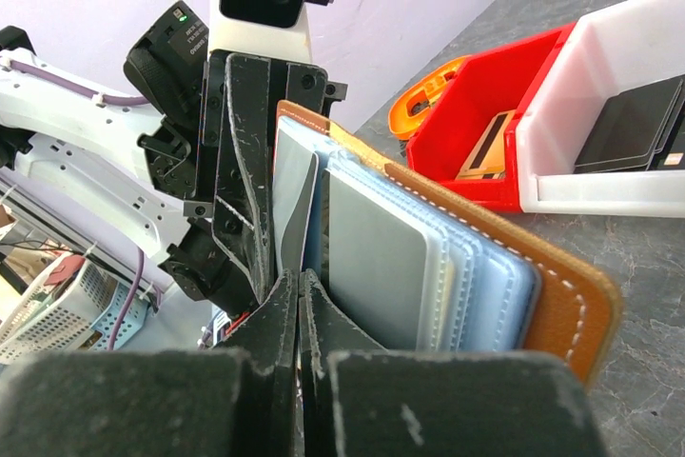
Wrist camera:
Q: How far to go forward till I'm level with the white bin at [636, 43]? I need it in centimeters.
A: 25.3
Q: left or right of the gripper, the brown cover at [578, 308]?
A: right
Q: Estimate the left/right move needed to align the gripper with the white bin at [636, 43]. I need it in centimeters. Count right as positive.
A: +27.9
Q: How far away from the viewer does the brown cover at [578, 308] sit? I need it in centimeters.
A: 6.8
